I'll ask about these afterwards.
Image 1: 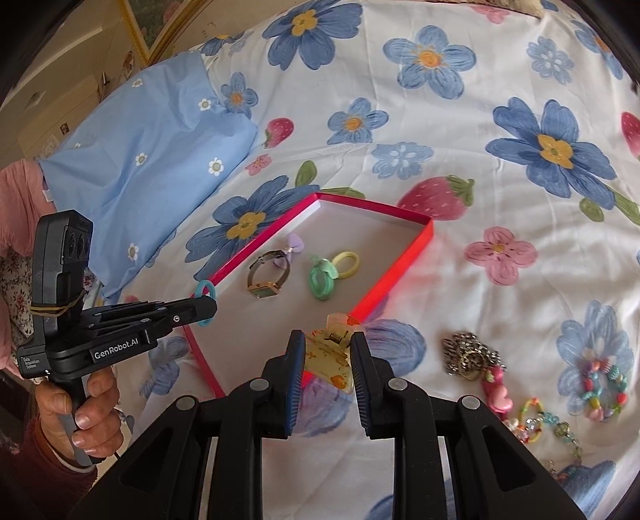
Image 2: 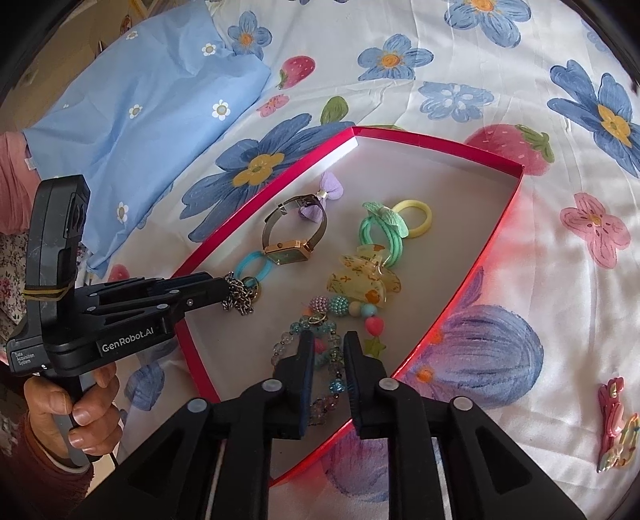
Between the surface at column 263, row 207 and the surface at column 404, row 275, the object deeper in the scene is the surface at column 263, row 207.
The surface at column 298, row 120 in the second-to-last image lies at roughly 555 mm from the camera.
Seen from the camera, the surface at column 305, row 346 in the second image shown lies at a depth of 107 mm.
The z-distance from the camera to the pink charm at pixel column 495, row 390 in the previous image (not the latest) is 133 mm.
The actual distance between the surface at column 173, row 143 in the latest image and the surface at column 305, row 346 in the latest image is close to 543 mm.
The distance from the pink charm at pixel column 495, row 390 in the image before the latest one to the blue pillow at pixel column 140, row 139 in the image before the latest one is 976 mm.
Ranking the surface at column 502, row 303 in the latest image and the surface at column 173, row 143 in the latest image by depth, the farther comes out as the surface at column 173, row 143 in the latest image.
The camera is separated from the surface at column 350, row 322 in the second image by 150 mm.
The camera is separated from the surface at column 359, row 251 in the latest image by 161 mm.
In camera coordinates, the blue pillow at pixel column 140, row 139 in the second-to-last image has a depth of 537 mm.
